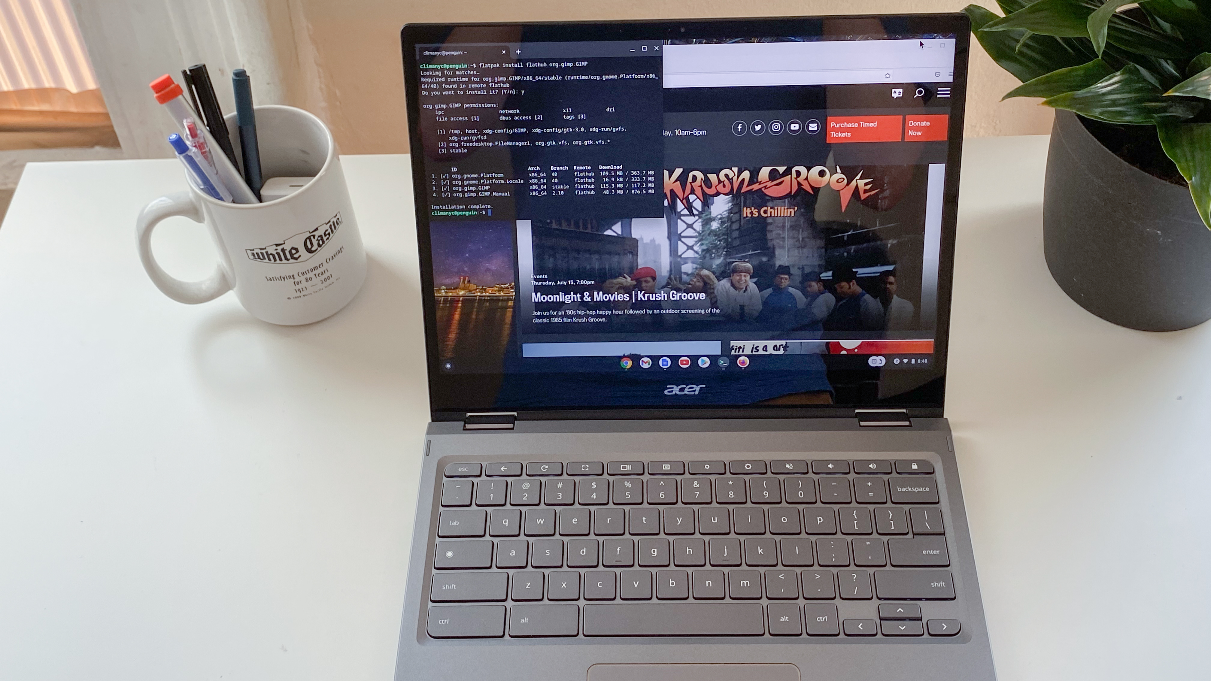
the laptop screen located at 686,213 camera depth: 71.9 centimeters.
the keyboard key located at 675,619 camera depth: 66.5 centimeters.
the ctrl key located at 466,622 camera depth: 66.8 centimeters.
